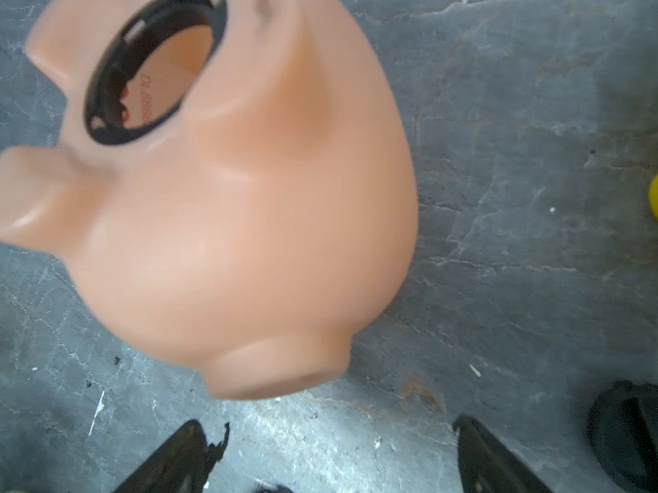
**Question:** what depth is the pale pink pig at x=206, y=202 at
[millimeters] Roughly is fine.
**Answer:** 62

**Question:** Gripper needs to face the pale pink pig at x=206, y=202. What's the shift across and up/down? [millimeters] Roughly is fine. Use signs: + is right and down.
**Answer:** -26, -70

